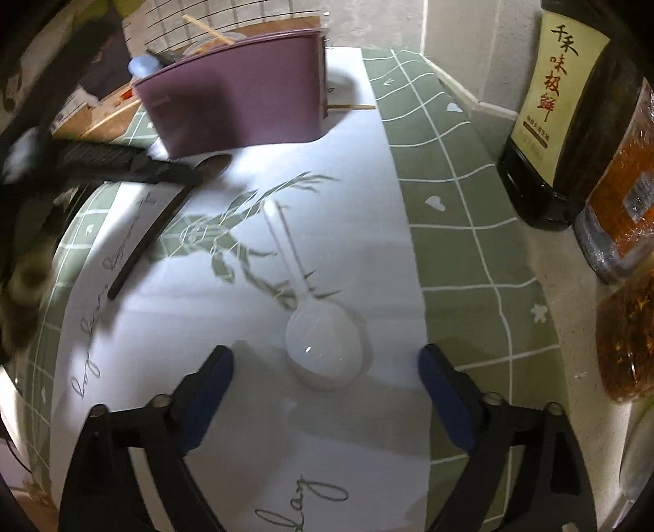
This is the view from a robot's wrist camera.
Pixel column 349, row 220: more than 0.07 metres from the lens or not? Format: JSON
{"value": true}
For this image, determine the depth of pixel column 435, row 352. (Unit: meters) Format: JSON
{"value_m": 0.099}
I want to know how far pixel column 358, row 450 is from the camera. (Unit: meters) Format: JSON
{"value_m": 0.097}
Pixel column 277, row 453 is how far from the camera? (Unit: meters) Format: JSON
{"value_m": 0.098}
